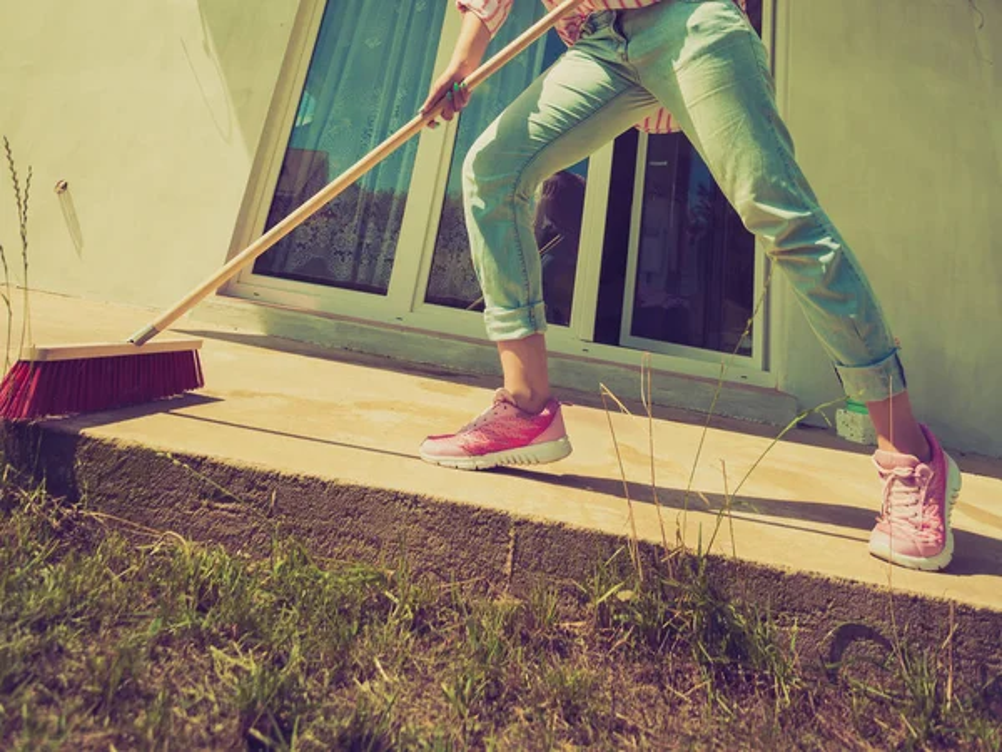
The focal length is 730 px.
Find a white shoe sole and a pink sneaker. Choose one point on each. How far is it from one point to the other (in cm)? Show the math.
White shoe sole: at (506, 457), depth: about 134.5 cm
Pink sneaker: at (501, 438), depth: about 134.9 cm
Difference across the image: about 3.5 cm
Depth difference = 134.9 - 134.5 = 0.4 cm
Total distance = sqrt(difference across the image^2 + depth difference^2) = sqrt(3.5^2 + 0.4^2) = 3.5 cm
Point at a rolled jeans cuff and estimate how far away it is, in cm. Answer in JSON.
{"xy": [874, 380], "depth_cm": 121.0}
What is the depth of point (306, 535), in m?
1.13
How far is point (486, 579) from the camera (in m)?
1.11
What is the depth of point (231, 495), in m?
1.13
